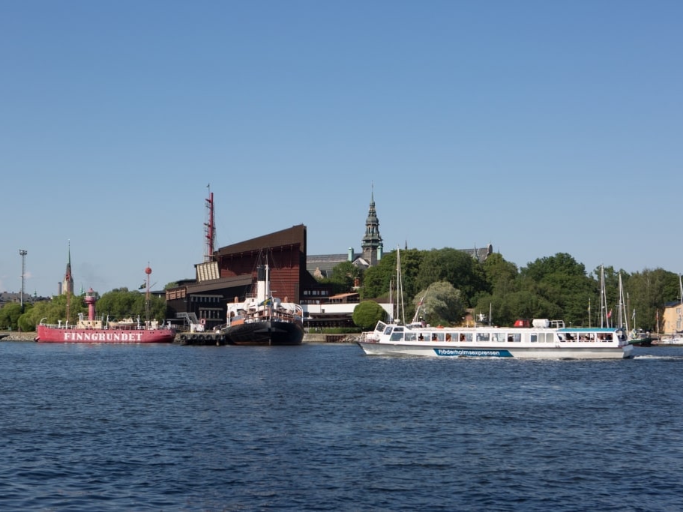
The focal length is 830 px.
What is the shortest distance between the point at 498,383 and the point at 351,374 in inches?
527

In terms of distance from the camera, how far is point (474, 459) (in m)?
30.2

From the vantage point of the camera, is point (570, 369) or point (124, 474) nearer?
point (124, 474)

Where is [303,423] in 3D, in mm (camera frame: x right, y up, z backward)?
(-1780, -7791, -38571)

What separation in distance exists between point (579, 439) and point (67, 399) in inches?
1175

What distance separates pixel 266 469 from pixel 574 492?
1021 centimetres

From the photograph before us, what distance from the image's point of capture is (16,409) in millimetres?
44117

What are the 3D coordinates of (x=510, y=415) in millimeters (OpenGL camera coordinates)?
(8442, -7961, -41207)

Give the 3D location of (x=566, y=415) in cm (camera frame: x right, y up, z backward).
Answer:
(1127, -801, -4144)

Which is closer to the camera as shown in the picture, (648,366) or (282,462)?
(282,462)

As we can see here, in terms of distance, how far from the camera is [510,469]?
28502 mm

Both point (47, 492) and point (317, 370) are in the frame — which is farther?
point (317, 370)

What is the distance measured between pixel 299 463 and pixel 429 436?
763 centimetres

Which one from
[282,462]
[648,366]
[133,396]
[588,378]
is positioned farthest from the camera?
[648,366]

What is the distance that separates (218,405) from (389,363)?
34.7m

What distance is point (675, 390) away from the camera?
2138 inches

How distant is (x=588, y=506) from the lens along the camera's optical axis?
2370 cm

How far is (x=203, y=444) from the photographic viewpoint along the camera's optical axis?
3300cm

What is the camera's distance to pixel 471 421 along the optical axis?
128ft

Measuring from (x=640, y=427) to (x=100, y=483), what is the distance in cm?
2436

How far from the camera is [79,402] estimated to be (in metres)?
47.3

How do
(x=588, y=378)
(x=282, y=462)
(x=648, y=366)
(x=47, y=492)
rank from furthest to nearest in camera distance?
(x=648, y=366) > (x=588, y=378) > (x=282, y=462) > (x=47, y=492)

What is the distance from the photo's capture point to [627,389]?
178 feet
